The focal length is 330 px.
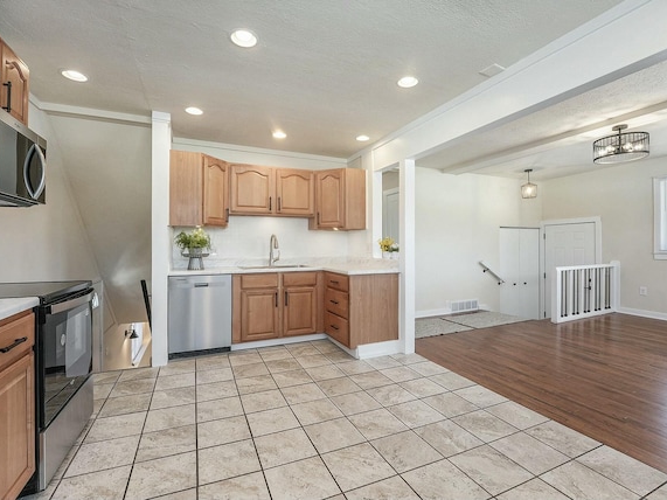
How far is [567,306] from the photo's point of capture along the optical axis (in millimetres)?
5104

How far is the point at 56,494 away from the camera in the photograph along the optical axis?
1.61 metres

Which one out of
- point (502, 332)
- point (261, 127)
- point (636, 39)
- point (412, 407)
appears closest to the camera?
point (636, 39)

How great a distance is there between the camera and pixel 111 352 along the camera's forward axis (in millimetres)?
4896

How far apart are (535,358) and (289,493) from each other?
2.98m

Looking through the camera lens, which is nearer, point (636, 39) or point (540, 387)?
point (636, 39)

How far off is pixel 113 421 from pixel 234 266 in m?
2.23

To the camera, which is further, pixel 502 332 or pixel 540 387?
pixel 502 332

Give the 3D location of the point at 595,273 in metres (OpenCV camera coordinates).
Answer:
(4.35, 0.40, 5.40)

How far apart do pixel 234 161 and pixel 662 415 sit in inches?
187

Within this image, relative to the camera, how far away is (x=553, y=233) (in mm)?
6528

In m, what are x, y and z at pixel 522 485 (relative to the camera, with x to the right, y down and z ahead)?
(0.94, 1.16, 1.62)

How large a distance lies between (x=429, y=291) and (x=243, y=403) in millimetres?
3856

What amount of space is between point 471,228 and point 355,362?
381cm

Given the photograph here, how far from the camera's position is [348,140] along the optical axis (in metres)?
4.11

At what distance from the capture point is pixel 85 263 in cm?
413

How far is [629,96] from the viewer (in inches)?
114

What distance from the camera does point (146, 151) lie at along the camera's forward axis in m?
3.71

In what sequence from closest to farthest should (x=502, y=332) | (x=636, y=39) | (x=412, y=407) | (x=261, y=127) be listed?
(x=636, y=39)
(x=412, y=407)
(x=261, y=127)
(x=502, y=332)

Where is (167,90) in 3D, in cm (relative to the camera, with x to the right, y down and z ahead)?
(-141, -136, 286)

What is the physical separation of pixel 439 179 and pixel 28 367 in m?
5.59

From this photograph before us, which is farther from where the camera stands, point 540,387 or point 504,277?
point 504,277

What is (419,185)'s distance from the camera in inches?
219
